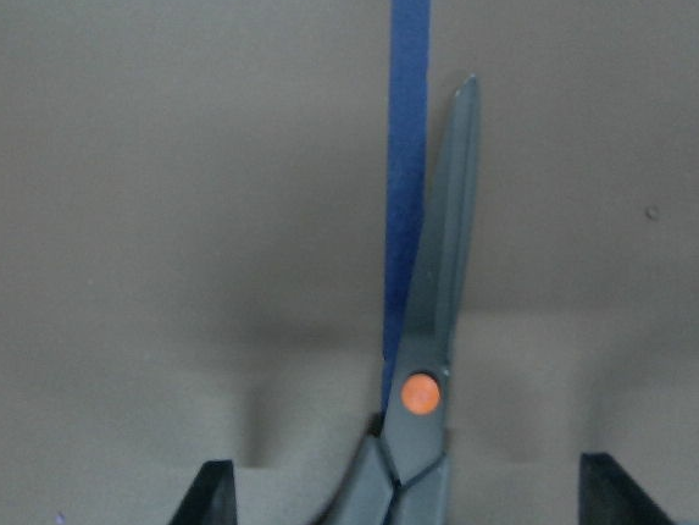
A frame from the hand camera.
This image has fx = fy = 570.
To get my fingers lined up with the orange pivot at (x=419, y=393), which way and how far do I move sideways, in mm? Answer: Right: 3 millimetres
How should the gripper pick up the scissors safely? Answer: Keep the blades closed and grip them near the handles, away from the pointed tip.
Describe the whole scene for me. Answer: A pair of closed grey scissors with an orange pivot lies on a plain grey surface, its tip pointing toward the top of the view. A strip of blue tape runs down the surface beside and partly under the blades. Dark gripper fingertips show at the bottom edge, and soft shadows fall across the surface.
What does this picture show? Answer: It shows closed grey scissors lying next to a blue strip on a grey surface, seen from above a gripper.
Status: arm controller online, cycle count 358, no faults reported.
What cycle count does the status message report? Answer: 358 cycles
